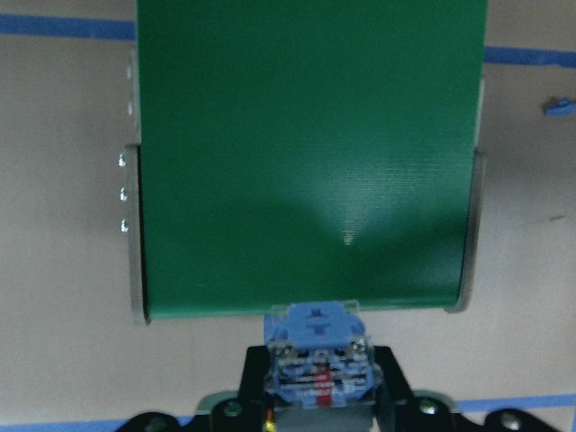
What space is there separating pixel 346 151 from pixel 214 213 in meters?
0.063

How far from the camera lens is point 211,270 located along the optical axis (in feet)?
0.603

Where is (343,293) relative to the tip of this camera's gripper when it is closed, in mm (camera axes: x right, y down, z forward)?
(12, -22, 34)

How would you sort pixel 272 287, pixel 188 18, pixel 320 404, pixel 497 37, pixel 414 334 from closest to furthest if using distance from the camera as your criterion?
1. pixel 320 404
2. pixel 188 18
3. pixel 272 287
4. pixel 497 37
5. pixel 414 334

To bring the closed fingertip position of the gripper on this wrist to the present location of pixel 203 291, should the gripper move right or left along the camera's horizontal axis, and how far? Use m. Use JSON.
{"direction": "left", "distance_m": 0.051}

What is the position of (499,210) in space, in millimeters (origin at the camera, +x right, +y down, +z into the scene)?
(138, -4, 276)

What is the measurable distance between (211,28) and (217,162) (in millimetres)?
53

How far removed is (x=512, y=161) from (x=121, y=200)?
246 millimetres

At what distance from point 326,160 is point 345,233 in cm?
3.4

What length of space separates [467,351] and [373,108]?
0.657 feet

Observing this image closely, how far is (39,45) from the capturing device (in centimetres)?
22.2

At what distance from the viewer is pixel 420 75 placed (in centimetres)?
18.1

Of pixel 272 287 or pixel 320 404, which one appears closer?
pixel 320 404

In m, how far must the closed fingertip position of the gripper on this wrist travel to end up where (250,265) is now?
0.054

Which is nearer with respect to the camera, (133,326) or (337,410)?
(337,410)

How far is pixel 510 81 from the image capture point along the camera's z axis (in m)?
0.261

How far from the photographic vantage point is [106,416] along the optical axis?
263mm

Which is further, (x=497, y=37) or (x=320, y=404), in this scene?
(x=497, y=37)

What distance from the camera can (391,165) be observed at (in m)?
0.186

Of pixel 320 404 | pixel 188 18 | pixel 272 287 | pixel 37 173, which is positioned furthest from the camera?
pixel 37 173

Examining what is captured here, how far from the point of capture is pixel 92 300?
250 mm

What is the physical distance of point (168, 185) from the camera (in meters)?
0.175

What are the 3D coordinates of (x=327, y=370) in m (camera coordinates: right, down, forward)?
(0.011, 0.050, 0.135)

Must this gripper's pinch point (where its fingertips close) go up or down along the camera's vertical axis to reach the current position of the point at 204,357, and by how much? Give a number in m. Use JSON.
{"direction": "down", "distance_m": 0.032}

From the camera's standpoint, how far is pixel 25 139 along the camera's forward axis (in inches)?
9.02

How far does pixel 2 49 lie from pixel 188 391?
22.5 cm

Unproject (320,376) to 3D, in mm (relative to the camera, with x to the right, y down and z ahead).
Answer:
(9, 52, 134)
